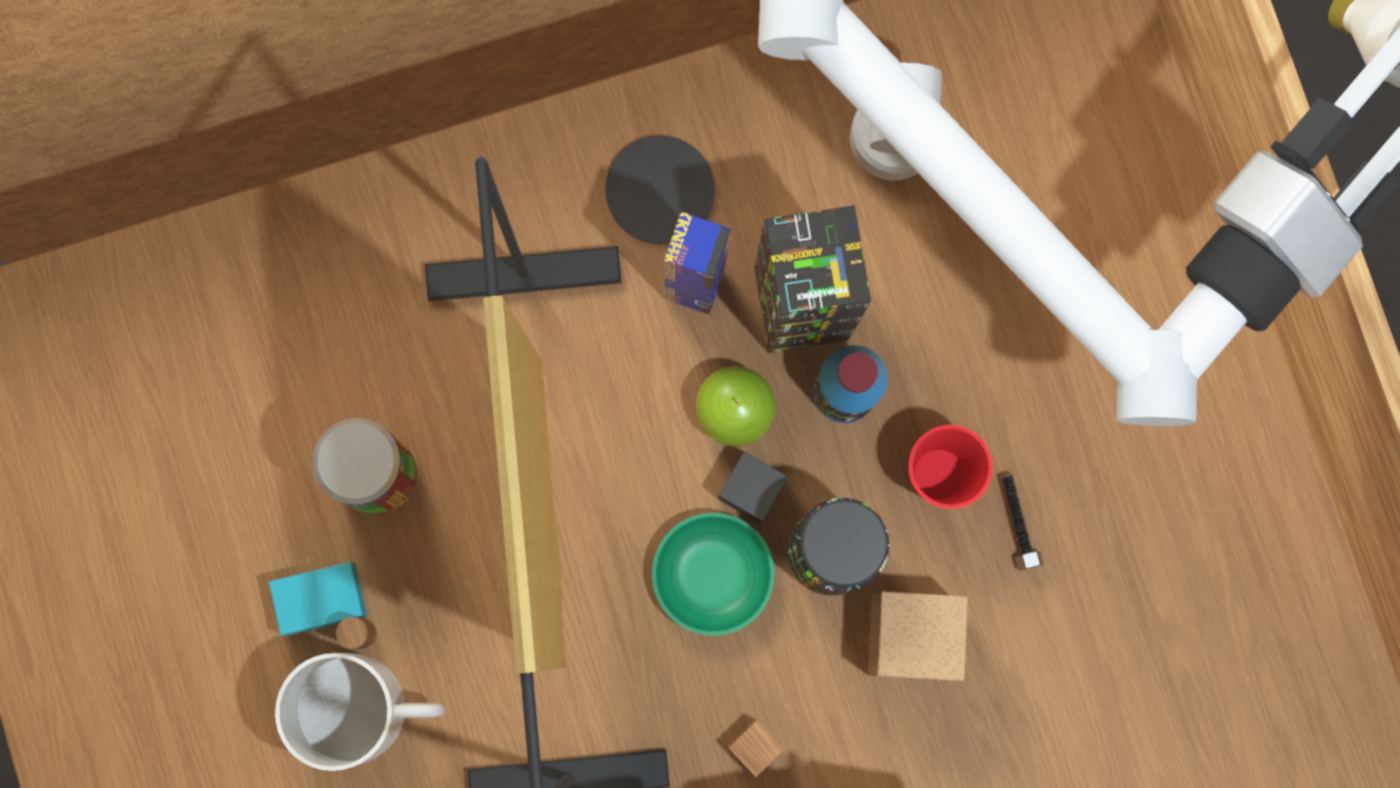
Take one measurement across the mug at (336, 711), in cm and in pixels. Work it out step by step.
Actual size ≈ 9.9 cm
Edge pixels: (285, 745), (393, 675)
Size in the image = √((393 - 285)² + (745 - 675)²) = 129 px
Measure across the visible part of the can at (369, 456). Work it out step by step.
Actual size ≈ 6.4 cm
Edge pixels: (346, 504), (384, 428)
Size in the image = √((384 - 346)² + (504 - 428)²) = 85 px
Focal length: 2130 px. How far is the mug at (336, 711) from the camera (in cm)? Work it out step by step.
Depth = focal length · actual size / size in the image = 2130 · 9.9 / 129 = 163.5 cm
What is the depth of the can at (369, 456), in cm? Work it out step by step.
Depth = focal length · actual size / size in the image = 2130 · 6.4 / 85 = 160.4 cm
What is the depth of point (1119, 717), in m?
1.731
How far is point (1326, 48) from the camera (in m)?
2.569
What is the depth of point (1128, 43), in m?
1.799
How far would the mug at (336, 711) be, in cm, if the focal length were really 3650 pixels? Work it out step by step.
Depth = focal length · actual size / size in the image = 3650 · 9.9 / 129 = 280.1 cm
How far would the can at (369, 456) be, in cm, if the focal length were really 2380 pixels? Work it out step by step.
Depth = focal length · actual size / size in the image = 2380 · 6.4 / 85 = 179.2 cm
